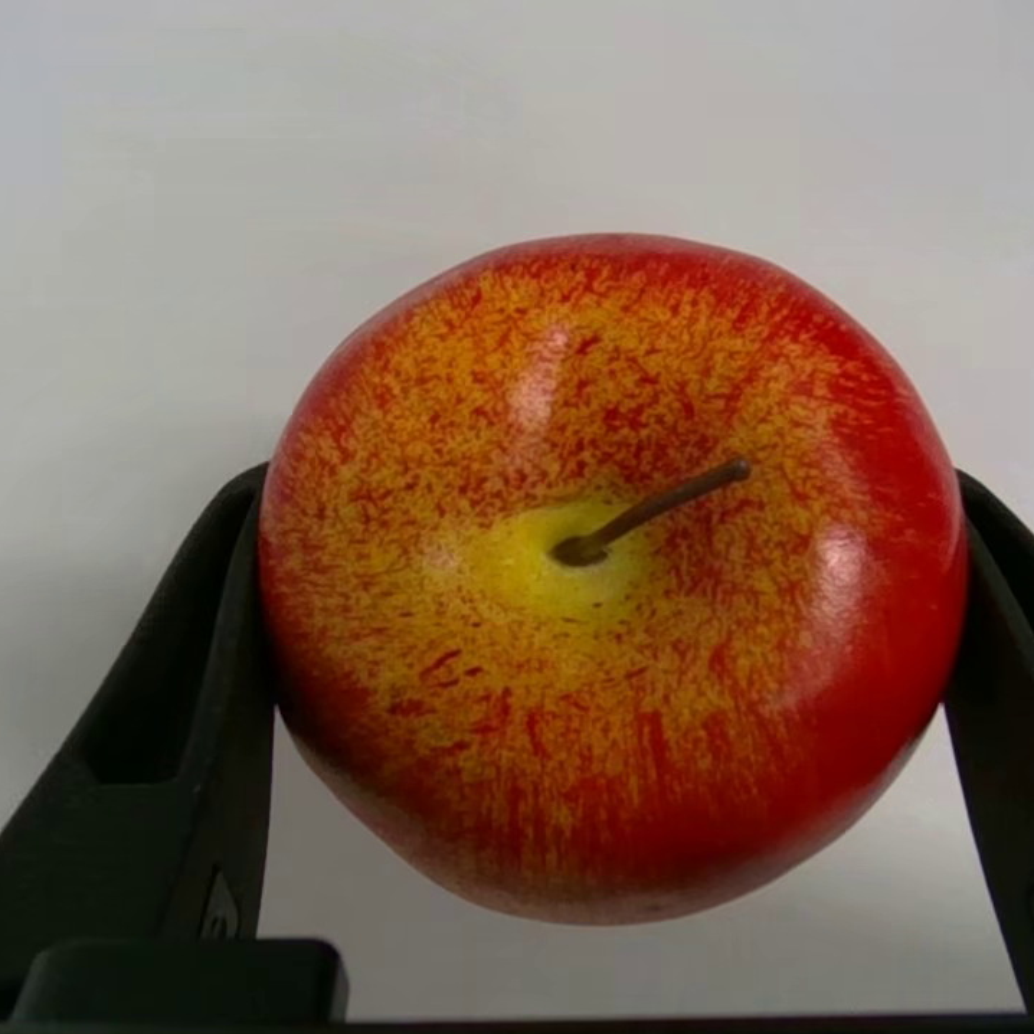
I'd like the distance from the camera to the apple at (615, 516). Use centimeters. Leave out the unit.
8.9

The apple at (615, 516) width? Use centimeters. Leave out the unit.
6.9

